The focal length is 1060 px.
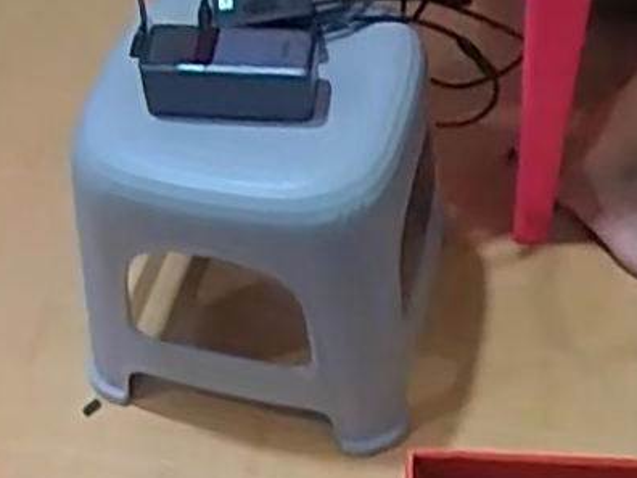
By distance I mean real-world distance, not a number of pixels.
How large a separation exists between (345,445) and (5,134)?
82.6 cm

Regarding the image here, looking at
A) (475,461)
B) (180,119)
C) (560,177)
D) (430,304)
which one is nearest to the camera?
(475,461)

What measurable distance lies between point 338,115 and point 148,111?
0.15 meters

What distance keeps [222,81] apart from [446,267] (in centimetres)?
34.1

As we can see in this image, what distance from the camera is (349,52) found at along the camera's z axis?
87.6 cm

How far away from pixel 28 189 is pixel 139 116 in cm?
74.9

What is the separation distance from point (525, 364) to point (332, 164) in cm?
38.2

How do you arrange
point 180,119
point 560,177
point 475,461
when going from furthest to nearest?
point 560,177 → point 180,119 → point 475,461

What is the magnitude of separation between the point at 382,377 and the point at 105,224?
10.26 inches

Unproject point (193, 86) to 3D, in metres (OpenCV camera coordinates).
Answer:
(-0.095, -0.116, 0.803)

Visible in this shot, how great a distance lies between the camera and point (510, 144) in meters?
1.20

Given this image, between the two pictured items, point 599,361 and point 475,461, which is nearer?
point 475,461

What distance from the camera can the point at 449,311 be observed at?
1.03 m

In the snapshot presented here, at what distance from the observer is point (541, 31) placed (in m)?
1.04

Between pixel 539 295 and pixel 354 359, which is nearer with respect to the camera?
pixel 354 359

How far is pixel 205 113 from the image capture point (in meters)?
0.81

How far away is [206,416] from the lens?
3.243 feet

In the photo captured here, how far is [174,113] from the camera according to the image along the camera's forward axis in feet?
2.71

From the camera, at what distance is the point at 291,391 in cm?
93.2

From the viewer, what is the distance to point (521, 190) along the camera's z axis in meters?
1.24

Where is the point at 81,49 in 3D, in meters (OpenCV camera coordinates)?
(-0.339, -0.271, 1.500)

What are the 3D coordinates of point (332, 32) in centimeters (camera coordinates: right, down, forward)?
(1.1, -17.0, 87.6)

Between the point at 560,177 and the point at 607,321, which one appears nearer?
the point at 607,321
